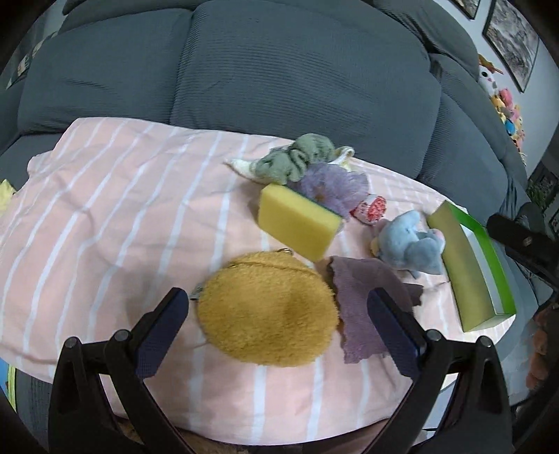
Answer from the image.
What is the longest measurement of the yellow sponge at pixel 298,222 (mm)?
96
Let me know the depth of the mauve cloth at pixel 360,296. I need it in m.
0.204
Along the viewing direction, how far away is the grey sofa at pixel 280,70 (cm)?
34.9
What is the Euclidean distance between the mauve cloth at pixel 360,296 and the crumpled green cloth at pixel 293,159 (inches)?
6.6
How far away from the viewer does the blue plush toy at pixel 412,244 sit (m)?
0.232
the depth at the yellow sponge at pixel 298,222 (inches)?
9.3
